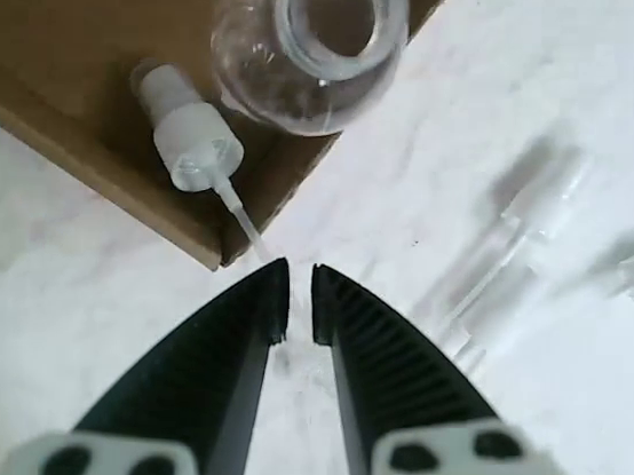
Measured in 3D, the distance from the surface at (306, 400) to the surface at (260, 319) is 13 centimeters.
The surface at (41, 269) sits 20 centimeters from the camera.
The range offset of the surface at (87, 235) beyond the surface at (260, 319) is 9 centimeters.
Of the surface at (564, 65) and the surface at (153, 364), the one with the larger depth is the surface at (564, 65).
